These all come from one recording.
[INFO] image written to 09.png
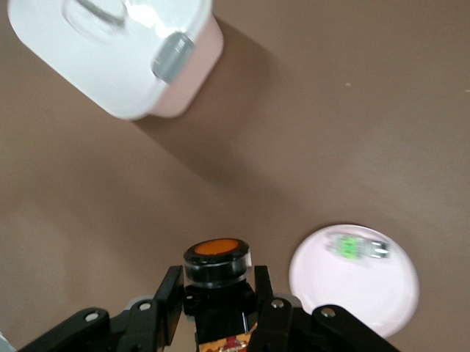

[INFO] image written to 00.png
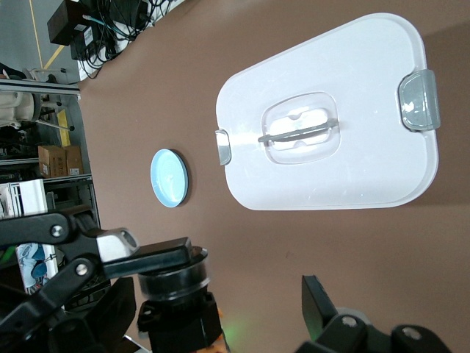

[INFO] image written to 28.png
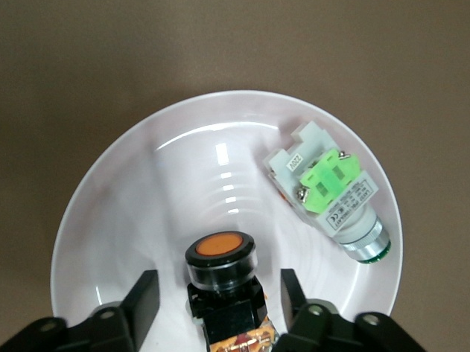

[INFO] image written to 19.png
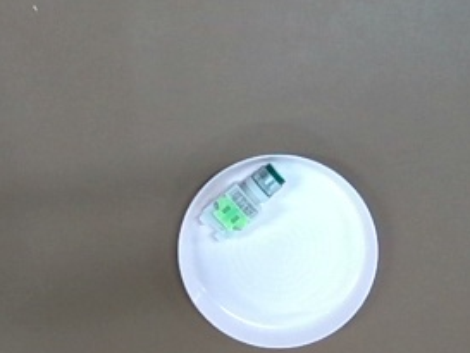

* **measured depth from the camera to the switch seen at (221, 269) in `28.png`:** 5.1 in
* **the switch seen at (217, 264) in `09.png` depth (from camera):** 5.2 in
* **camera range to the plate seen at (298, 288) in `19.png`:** 25.1 in
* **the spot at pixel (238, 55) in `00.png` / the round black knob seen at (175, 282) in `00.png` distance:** 22.7 in
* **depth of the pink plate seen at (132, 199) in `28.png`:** 5.7 in
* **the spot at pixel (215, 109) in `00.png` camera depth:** 29.4 in
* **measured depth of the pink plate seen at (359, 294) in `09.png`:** 18.0 in
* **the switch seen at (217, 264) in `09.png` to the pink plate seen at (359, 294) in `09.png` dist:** 16.3 in
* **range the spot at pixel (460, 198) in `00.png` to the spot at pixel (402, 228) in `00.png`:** 3.8 in
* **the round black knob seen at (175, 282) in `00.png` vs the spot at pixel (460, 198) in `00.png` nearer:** the round black knob seen at (175, 282) in `00.png`
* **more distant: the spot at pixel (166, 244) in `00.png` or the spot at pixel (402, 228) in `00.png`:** the spot at pixel (402, 228) in `00.png`
